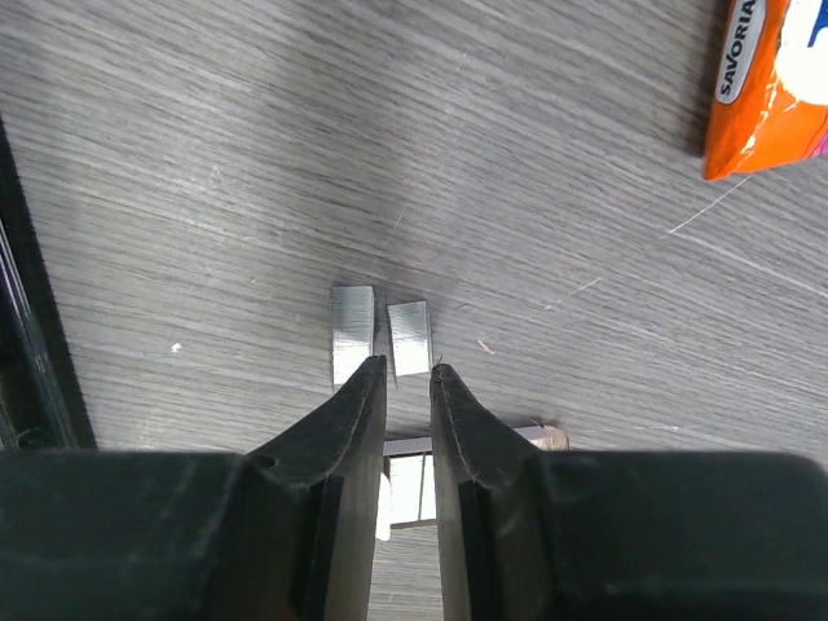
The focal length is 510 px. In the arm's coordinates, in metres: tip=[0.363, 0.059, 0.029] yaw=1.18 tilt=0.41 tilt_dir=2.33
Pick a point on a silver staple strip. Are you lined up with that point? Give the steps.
Silver staple strip: pixel (352, 303)
Spot straight below the gripper: (402, 355)
Error right in the image ≈ -0.014 m
Error up in the image ≈ 0.017 m
Image right, in the arm's axes = (cos(yaw), sin(yaw)) = (cos(1.18), sin(1.18)) = (0.381, 0.925)
Image up, in the arm's axes = (-sin(yaw), cos(yaw)) = (-0.925, 0.381)
Move = error right × image right + error up × image up = -0.014 × (0.381, 0.925) + 0.017 × (-0.925, 0.381) = (-0.021, -0.006) m
New position = tip + move = (0.363, 0.059) + (-0.021, -0.006) = (0.342, 0.053) m
Distance to move = √((-0.021)² + (-0.006)²) = 0.022 m
Lined up (within 0.02 m)? 0.022 ≥ 0.02, so no
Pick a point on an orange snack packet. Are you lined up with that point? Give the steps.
Orange snack packet: pixel (769, 115)
Spot straight below the gripper: (402, 355)
Error right in the image ≈ 0.084 m
Error up in the image ≈ 0.071 m
Image right, in the arm's axes = (cos(yaw), sin(yaw)) = (cos(1.18), sin(1.18)) = (0.381, 0.925)
Image up, in the arm's axes = (-sin(yaw), cos(yaw)) = (-0.925, 0.381)
Move = error right × image right + error up × image up = 0.084 × (0.381, 0.925) + 0.071 × (-0.925, 0.381) = (-0.034, 0.105) m
New position = tip + move = (0.363, 0.059) + (-0.034, 0.105) = (0.329, 0.164) m
Distance to move = √((-0.034)² + 0.105²) = 0.110 m
Lined up (within 0.02 m)? 0.110 ≥ 0.02, so no
